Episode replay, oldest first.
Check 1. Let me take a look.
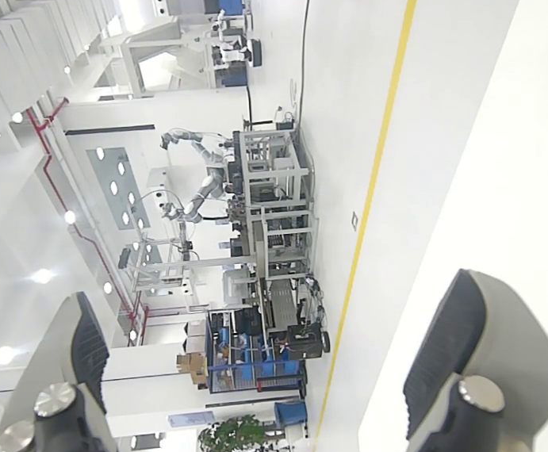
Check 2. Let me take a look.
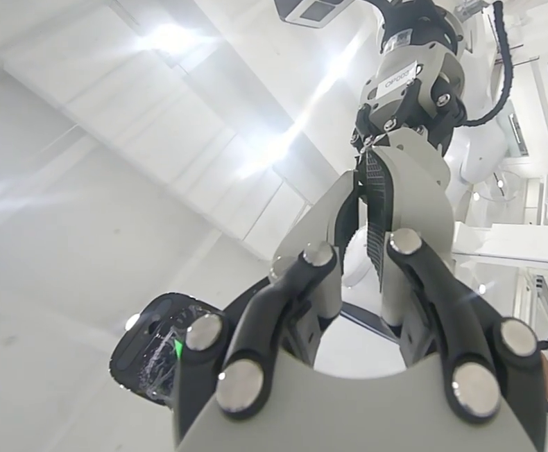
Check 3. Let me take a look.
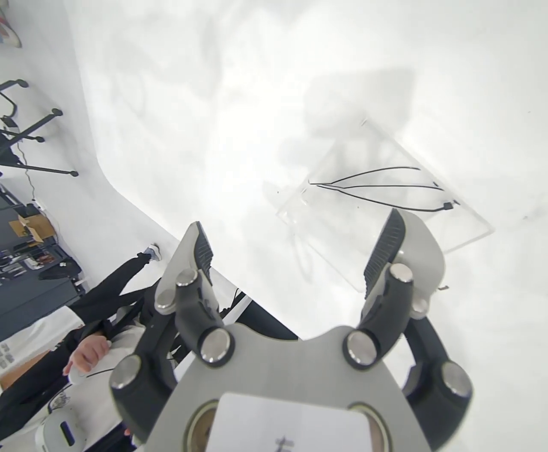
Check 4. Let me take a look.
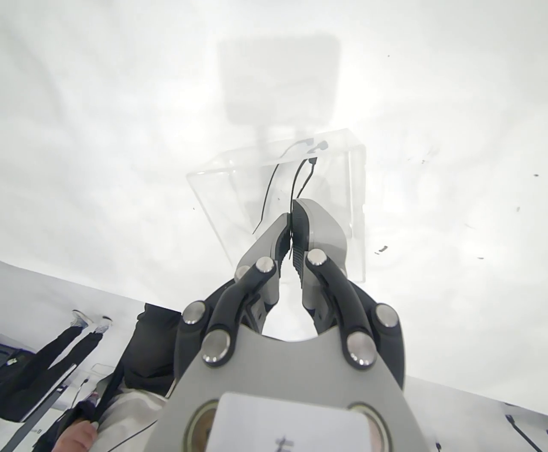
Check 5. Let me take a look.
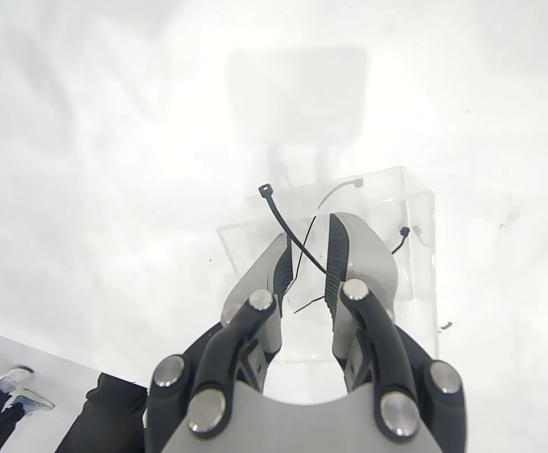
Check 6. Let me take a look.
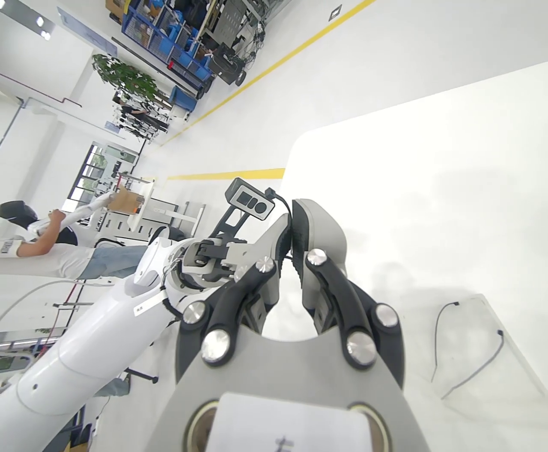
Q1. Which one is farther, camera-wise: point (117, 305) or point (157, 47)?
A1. Point (157, 47) is deeper.

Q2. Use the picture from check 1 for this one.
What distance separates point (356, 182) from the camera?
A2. Around 2.80 meters.

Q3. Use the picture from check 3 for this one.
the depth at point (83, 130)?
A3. Approximately 1.62 meters.

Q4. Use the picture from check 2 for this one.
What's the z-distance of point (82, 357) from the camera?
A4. Depth: 4.62 meters.

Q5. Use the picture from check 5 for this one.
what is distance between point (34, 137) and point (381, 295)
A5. Straight line: 0.23 meters.

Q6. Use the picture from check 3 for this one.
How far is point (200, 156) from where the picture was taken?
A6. It's 0.22 meters away.

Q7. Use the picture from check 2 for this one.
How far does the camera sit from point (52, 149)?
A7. Maybe 4.28 meters.

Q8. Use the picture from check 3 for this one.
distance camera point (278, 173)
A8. Roughly 0.19 meters.

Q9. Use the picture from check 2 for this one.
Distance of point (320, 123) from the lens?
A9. The depth is 4.97 meters.

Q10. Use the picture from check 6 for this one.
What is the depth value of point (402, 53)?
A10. About 1.25 meters from the camera.

